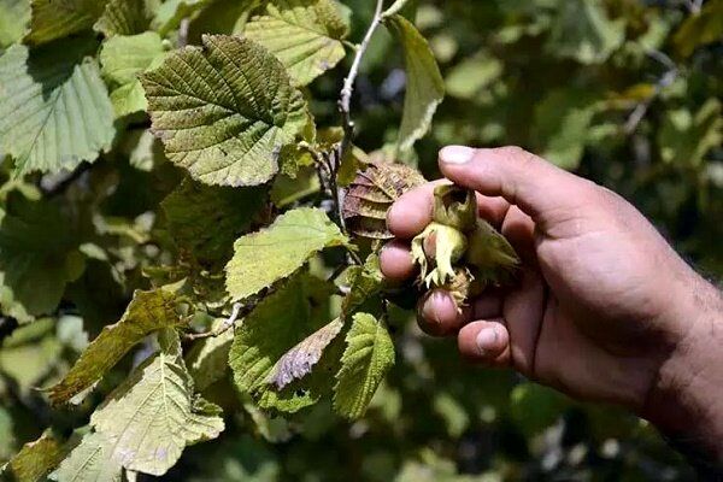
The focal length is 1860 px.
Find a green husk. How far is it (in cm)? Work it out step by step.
Location: (462, 247)
Opposite edges: (434, 190), (483, 288)
Apparent size = √((483 − 434)² + (288 − 190)²) = 110 px
Physical size ≈ 4.8 cm
Distance from the camera = focal length × physical size / apparent size = 1860 × 4.8 / 110 = 81.2 cm
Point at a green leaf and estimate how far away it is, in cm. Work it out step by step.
Location: (224, 110)
Opposite edges: (153, 70), (286, 143)
Apparent size = √((286 − 153)² + (143 − 70)²) = 152 px
Physical size ≈ 6.9 cm
Distance from the camera = focal length × physical size / apparent size = 1860 × 6.9 / 152 = 84.4 cm
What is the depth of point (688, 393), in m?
0.877
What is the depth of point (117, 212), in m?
1.045
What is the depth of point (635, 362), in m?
0.875
